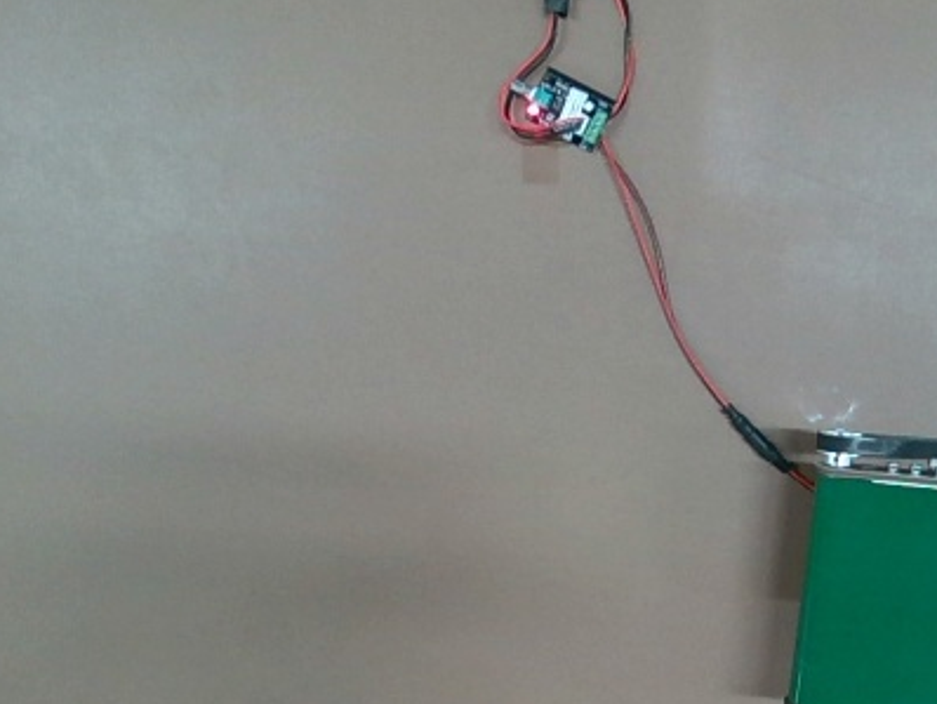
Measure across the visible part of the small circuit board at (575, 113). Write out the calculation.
True size ~ 5.2 cm
Opposite edges: (529, 90), (603, 127)
Size in the image = sqrt((603 - 529)**2 + (127 - 90)**2) = 83 px
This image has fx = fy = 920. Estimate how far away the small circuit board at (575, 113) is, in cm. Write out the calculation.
Distance = focal length * true size / size in the image = 920 * 5.2 / 83 = 57.6 cm
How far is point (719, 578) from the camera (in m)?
0.627
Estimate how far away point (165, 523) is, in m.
0.642
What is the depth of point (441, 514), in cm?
63.0
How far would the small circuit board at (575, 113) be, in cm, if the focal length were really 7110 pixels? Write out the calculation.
Distance = focal length * true size / size in the image = 7110 * 5.2 / 83 = 445.4 cm
